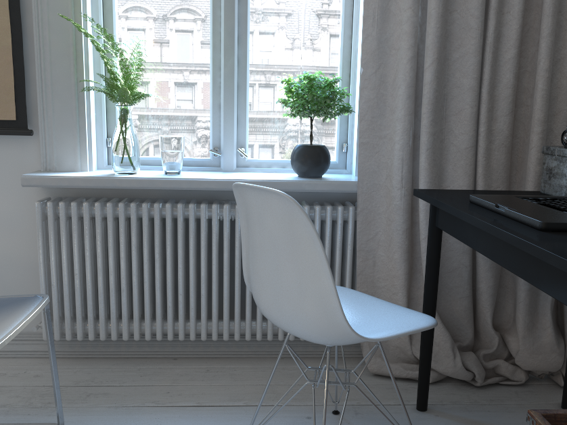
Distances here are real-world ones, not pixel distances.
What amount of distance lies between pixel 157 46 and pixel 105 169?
0.53 meters

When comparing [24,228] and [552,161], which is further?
[24,228]

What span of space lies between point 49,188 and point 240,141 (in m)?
0.77

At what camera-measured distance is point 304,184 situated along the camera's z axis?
7.28ft

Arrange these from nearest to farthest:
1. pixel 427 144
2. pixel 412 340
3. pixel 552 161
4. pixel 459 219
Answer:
1. pixel 459 219
2. pixel 552 161
3. pixel 427 144
4. pixel 412 340

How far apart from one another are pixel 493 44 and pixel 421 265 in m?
0.82

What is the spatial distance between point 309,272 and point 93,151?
4.24 feet

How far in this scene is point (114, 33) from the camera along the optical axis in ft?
7.77

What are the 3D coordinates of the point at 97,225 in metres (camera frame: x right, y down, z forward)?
(-0.69, 0.05, 2.24)

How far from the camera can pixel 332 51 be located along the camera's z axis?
2.45 metres

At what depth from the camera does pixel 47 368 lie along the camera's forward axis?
7.57ft

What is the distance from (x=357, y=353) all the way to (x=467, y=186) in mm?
837

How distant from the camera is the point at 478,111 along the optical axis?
214cm

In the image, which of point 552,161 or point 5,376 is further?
point 5,376

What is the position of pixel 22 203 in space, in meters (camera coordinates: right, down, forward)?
(-1.02, -0.03, 2.36)

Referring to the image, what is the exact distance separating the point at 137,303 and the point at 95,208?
0.40 meters

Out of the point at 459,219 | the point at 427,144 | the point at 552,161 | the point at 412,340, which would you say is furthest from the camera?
the point at 412,340

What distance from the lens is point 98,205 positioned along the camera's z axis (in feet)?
7.32

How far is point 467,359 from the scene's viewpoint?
2.21 m

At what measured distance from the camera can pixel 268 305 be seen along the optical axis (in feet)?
5.12

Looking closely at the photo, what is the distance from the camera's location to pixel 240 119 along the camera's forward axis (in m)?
2.45

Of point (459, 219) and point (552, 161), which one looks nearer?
point (459, 219)

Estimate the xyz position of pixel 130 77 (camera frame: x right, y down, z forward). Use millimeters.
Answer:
(-562, -498, 2232)
